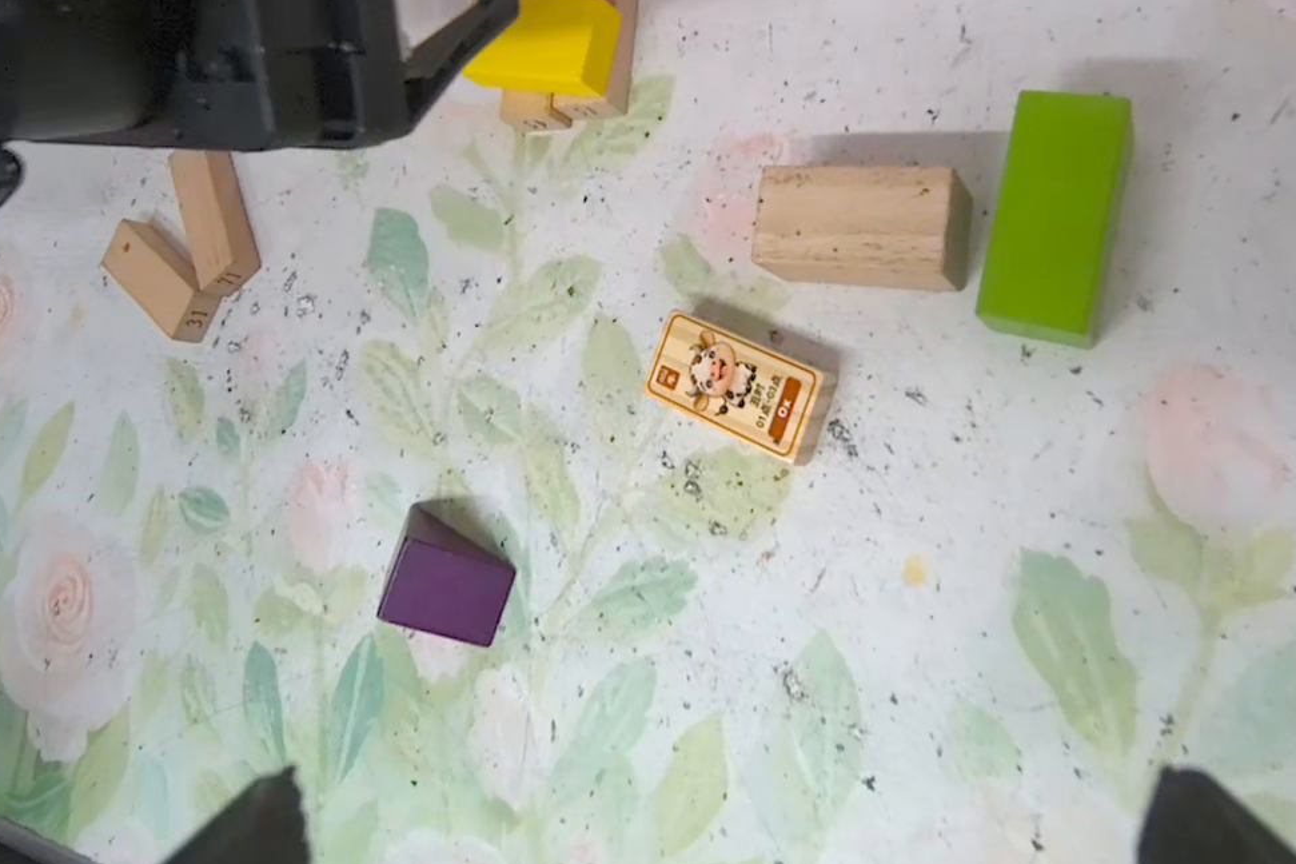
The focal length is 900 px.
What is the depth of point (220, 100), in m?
0.195
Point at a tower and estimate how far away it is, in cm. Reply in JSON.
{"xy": [551, 30], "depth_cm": 32.5}
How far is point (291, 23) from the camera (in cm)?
19.3
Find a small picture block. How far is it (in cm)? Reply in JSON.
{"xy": [732, 385], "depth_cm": 28.8}
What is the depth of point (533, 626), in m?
0.324
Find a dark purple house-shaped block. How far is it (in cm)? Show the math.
Pixel: (445, 586)
Opposite edges: (396, 555), (510, 592)
Size in the image = √((510 − 396)² + (592 − 555)²) = 120 px
True size ≈ 4.2 cm
Depth = focal length × true size ÷ size in the image = 900 × 4.2 ÷ 120 = 31.5 cm
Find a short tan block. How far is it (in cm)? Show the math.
Pixel: (862, 225)
Opposite edges: (751, 215), (971, 229)
Size in the image = √((971 − 751)² + (229 − 215)²) = 220 px
True size ≈ 6.6 cm
Depth = focal length × true size ÷ size in the image = 900 × 6.6 ÷ 220 = 27.0 cm
